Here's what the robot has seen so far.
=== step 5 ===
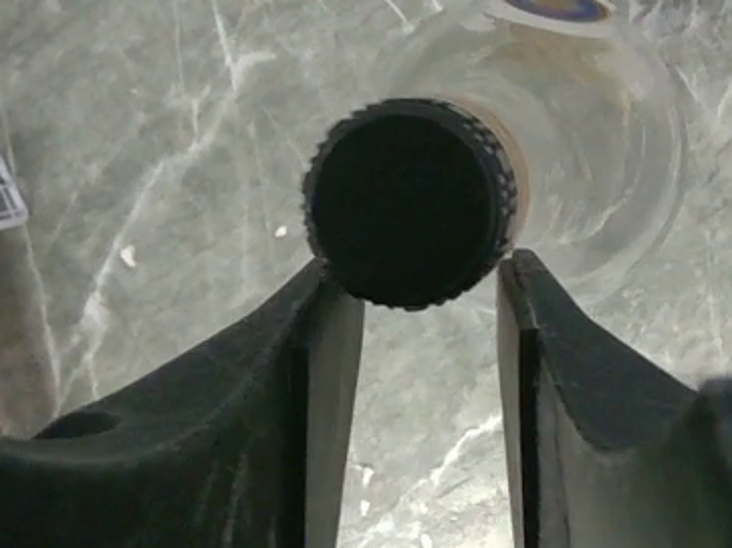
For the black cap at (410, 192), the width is 3 cm.
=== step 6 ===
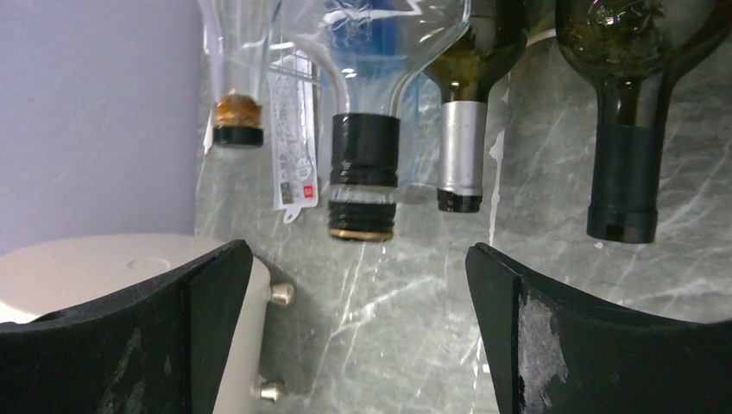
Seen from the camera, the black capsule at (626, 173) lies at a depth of 18 cm.
